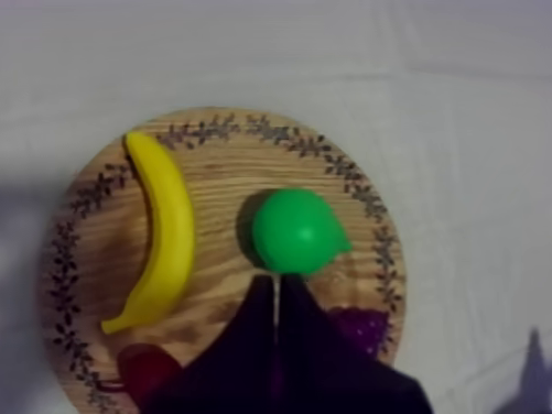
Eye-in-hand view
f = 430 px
Query: The surface at (39, 222) to the surface at (4, 135), how far?
Result: 8.2 centimetres
Query: Which would the camera see as farther away: the surface at (348, 263) or the surface at (39, 222)?
Result: the surface at (348, 263)
Query: Taking the surface at (258, 128) as the closer one, how much farther is the surface at (525, 85)?
Result: 17.1 centimetres
Query: Range to the surface at (26, 21)?
Result: 31.9 centimetres
Query: The surface at (4, 135): more than 20 centimetres from the lens or not? True or false?
Result: true
Query: Let me know the depth of the surface at (194, 111).
Result: 35.5 centimetres
Query: So how far is the surface at (258, 128) from the surface at (525, 85)?
Result: 44.3 centimetres
